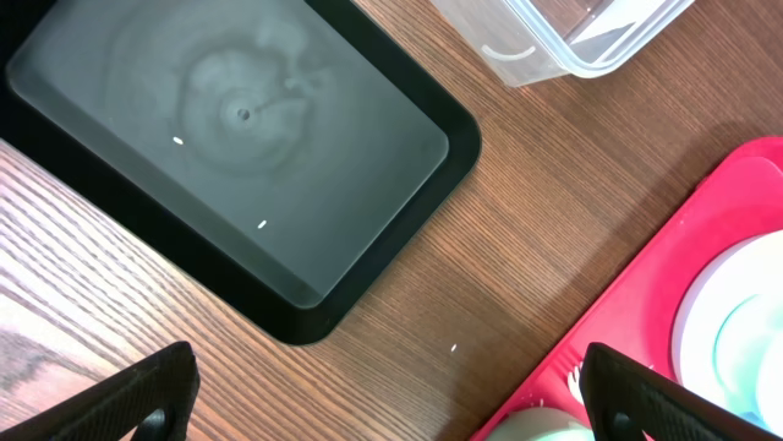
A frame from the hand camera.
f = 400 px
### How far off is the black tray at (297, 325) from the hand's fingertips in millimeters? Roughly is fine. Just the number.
198

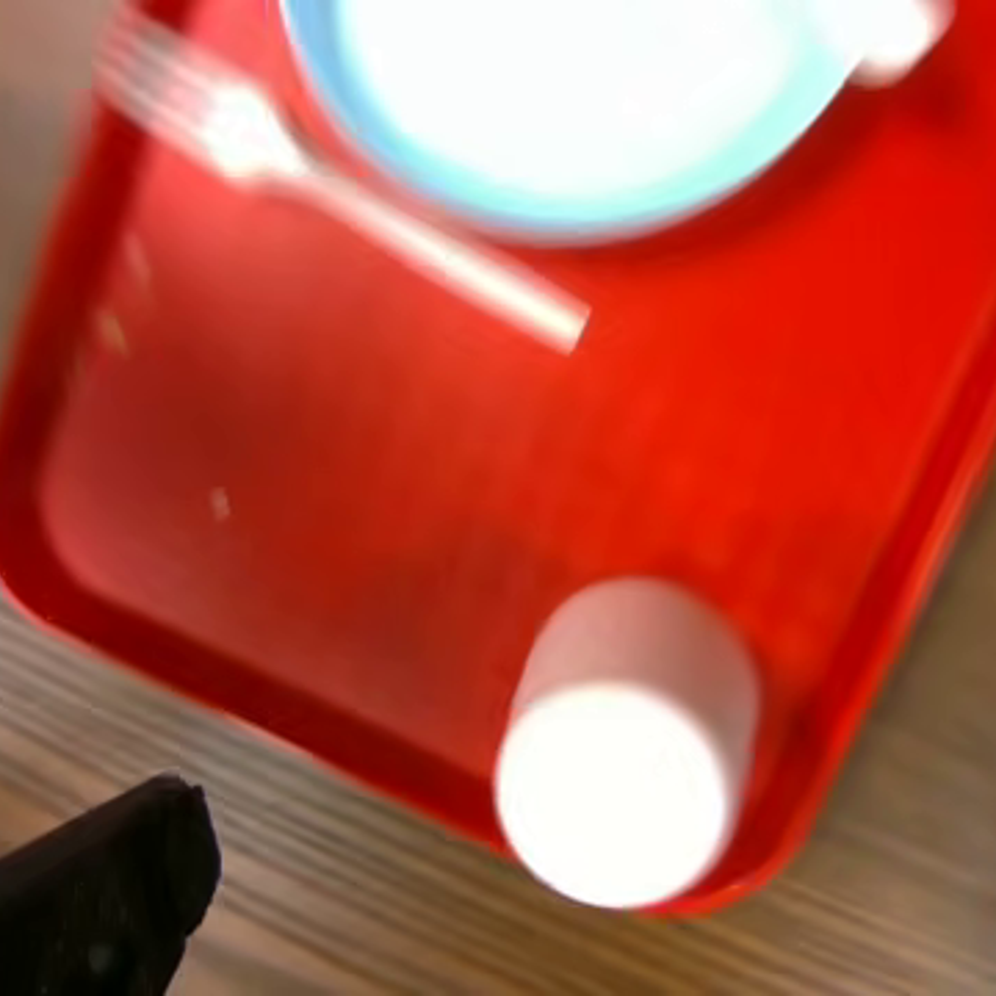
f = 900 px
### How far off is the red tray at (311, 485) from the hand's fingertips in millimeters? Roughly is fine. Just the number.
234

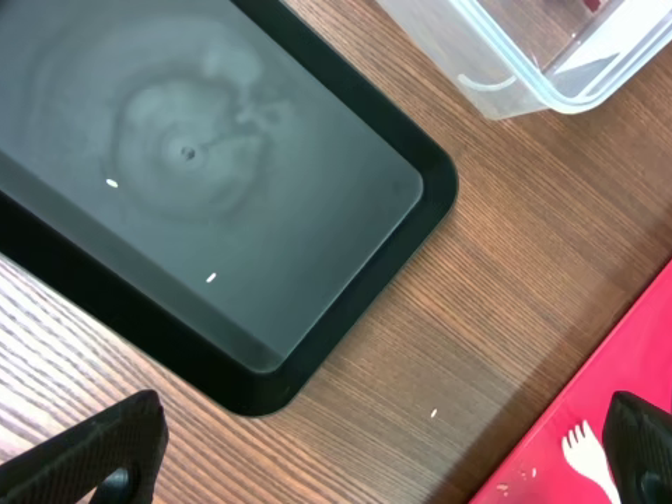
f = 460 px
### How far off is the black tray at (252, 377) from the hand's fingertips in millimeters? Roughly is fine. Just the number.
214

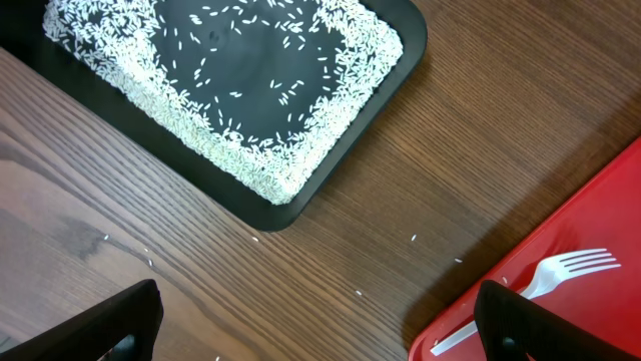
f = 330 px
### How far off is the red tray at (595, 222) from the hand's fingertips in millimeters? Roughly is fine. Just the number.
273

